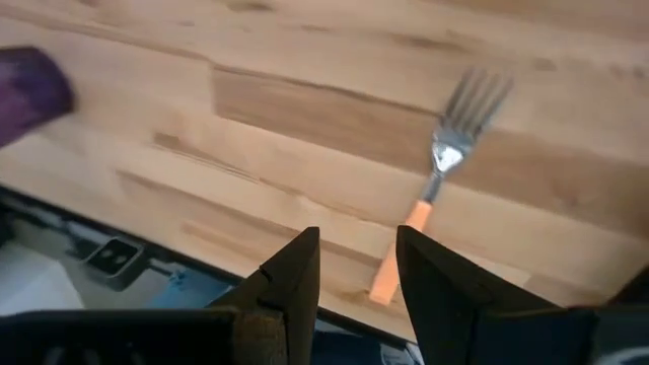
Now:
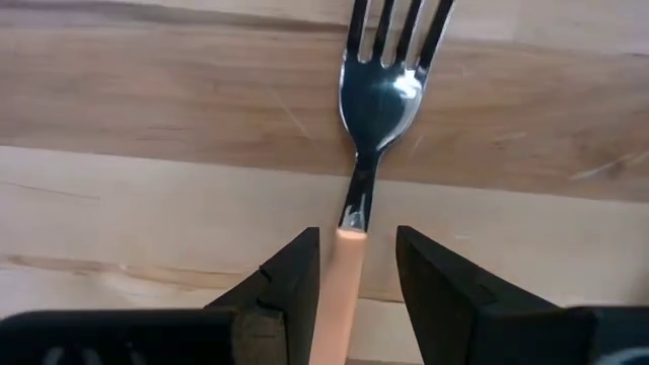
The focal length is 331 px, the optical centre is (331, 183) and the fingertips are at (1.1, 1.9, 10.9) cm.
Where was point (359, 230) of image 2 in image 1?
[428, 203]
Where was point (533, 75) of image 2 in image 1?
[533, 148]
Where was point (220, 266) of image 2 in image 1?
[358, 205]
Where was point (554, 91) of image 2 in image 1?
[543, 157]
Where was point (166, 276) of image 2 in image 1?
[330, 204]
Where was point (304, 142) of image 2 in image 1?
[411, 157]
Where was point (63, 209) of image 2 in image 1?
[292, 162]
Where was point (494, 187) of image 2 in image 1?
[504, 197]
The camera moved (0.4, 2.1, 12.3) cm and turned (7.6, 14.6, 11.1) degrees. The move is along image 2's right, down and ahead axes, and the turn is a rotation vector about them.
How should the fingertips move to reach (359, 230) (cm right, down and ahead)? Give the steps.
In image 1: (428, 203)
Lens distortion: small, but the shift is too small to rely on once the turn is undone
Estimated depth ≈ 11.3 cm
Right of the camera = (x - centre x) × depth / focal length = (359 - 331) × 11.3 / 331 = 1.0 cm
Down from the camera = (y - centre y) × depth / focal length = (230 - 183) × 11.3 / 331 = 1.6 cm
From the fingertips = (right, down, depth) - fingertips = (1.0, 1.6, 11.3) - (1.1, 1.9, 10.9) = (-0.1, -0.3, 0.4) cm
Would the fingertips close on that exact spot? yes
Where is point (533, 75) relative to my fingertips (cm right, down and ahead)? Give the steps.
In image 1: (533, 148)
Lens distortion: small
Corrected for the turn = (533, 148) rotated by (-7.6, -14.6, -11.1) degrees = (425, 167)
Disparity in x = 425 - 533 = -108 px
Pixels from centre = 425 - 331 = 94 px
Depth = (focal length × move right - pixels from centre × move ahead) / disparity = (331 × 0.4 - 94 × 12.3) / (-108) = (132.4 - 1156.2) / (-108) = -1023.8 / (-108) = 9.5 cm
Right of the camera = (x - centre x) × depth / focal length = (533 - 331) × 9.5 / 331 = 5.8 cm
Down from the camera = (y - centre y) × depth / focal length = (75 - 183) × 9.5 / 331 = -3.1 cm
From the fingertips = (right, down, depth) - fingertips = (5.8, -3.1, 9.5) - (1.1, 1.9, 10.9) = (4.7, -5.0, -1.4) cm
Would the fingertips close on that exact spot? no
